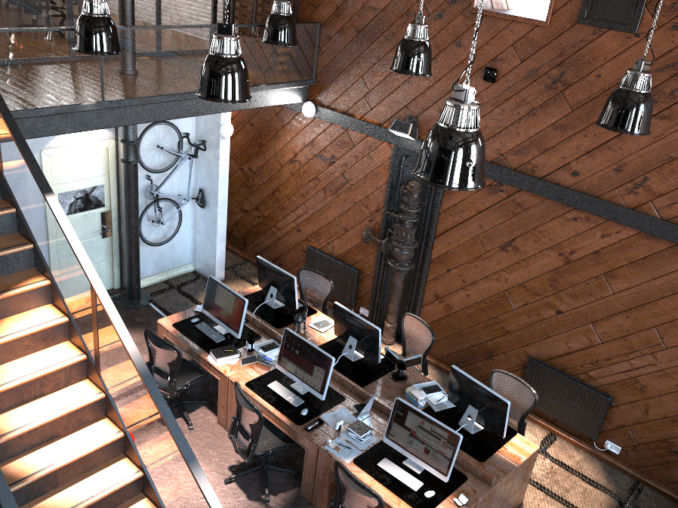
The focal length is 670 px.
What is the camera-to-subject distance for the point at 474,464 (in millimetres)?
6130

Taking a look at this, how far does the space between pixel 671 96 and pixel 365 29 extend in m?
3.75

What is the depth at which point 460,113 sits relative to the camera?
3862 mm

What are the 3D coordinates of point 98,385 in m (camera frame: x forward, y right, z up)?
(5.37, -1.93, -1.05)

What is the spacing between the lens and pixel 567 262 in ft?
24.1

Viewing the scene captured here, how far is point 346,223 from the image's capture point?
9.44 metres

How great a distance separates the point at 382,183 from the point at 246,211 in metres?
2.94

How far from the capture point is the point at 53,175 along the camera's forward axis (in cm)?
847

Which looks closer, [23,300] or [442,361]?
[23,300]

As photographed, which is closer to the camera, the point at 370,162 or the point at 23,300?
the point at 23,300

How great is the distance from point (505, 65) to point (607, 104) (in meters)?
1.91

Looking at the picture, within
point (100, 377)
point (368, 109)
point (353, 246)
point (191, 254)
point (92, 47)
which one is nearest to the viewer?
point (100, 377)

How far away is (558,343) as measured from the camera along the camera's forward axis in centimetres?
768

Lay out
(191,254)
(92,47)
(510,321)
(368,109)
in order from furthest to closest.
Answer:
1. (191,254)
2. (368,109)
3. (510,321)
4. (92,47)

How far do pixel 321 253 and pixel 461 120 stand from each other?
6.08 metres

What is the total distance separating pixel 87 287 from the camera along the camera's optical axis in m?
5.06

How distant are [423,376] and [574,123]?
3.14 metres

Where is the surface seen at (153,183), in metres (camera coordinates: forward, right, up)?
(9.47, -2.62, 1.00)

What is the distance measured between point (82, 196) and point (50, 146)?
83 centimetres

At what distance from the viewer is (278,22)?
7.83 meters

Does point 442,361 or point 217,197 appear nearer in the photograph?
point 442,361

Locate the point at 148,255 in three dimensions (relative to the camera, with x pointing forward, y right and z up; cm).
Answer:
(987, -281, -2)

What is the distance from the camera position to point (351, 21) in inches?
334
